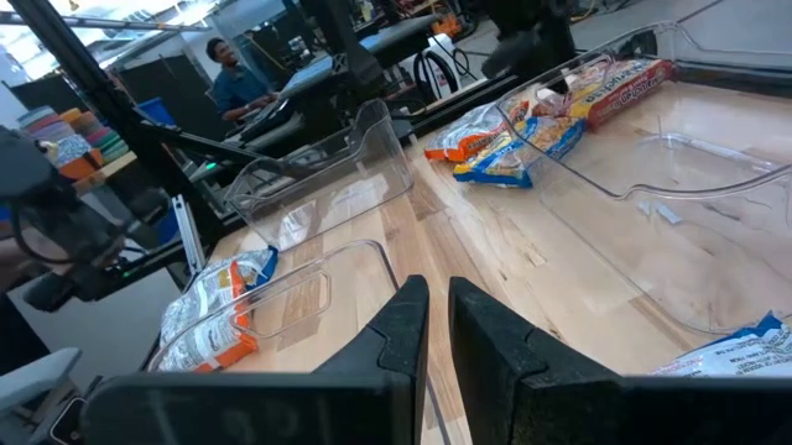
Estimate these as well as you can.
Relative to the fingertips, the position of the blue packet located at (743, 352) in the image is lower.
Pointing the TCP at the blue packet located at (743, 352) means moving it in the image down.
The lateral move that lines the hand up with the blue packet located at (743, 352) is 11.3 centimeters right.
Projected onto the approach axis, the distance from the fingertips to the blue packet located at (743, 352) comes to 2.3 centimeters.
